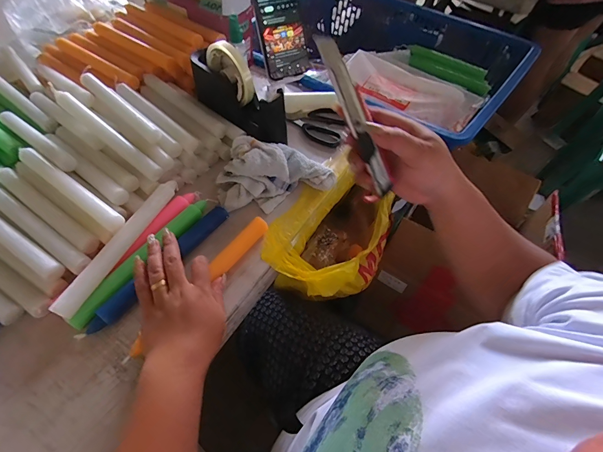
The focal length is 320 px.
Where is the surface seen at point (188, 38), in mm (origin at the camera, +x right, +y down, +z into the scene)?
(-198, -329, 571)

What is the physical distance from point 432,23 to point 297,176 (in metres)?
0.613

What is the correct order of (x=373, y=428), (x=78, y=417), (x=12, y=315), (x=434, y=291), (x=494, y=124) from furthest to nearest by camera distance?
(x=494, y=124)
(x=434, y=291)
(x=12, y=315)
(x=78, y=417)
(x=373, y=428)

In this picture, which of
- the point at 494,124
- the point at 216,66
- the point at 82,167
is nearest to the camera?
the point at 82,167

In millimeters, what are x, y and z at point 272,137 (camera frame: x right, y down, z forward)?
(-46, -140, 511)

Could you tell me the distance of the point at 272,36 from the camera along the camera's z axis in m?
0.512

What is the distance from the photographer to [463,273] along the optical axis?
0.398m

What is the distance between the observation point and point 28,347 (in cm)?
34.4

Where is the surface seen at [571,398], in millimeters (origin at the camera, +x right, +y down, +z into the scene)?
(151, 96, 181)

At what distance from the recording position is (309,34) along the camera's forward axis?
1002 mm

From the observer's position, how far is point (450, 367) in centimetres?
24.2

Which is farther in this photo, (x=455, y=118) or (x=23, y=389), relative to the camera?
(x=455, y=118)

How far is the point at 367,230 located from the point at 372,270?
93 mm

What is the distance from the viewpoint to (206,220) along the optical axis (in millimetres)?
437

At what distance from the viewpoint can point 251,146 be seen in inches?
17.61

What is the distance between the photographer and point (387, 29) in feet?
2.881

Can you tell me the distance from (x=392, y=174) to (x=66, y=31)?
75.8 cm

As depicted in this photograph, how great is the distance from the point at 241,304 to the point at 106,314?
0.147m

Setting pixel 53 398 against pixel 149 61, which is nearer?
pixel 53 398

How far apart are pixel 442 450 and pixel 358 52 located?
2.512 feet

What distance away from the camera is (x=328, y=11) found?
0.930 metres

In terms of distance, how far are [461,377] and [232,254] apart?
27.5 centimetres

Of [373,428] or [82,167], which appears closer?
[373,428]
